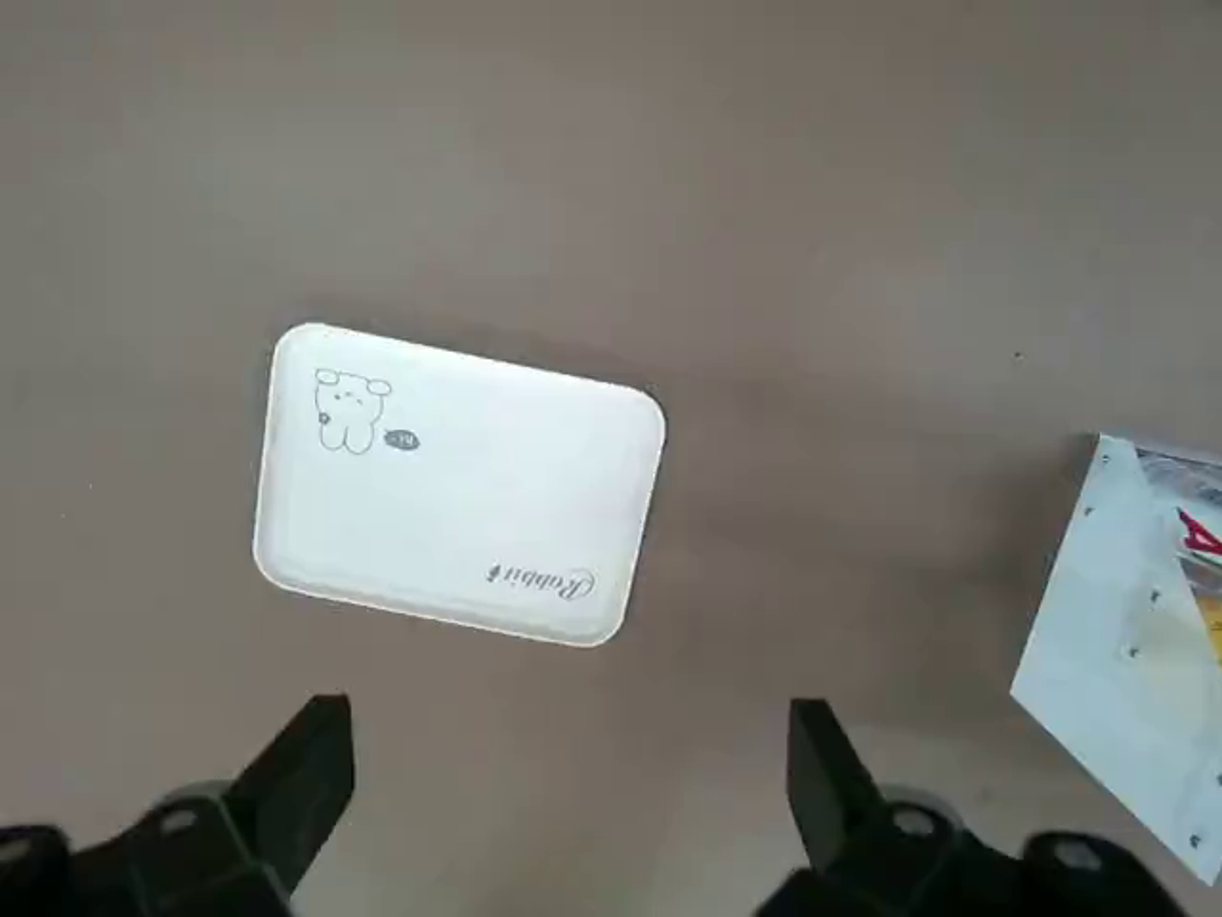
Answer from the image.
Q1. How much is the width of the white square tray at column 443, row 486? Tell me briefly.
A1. It measures about 22.1 centimeters.

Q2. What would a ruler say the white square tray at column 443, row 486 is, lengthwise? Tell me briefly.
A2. About 31.1 centimeters, I think.

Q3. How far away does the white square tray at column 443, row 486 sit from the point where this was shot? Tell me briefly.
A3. Its depth is about 59.9 centimeters.

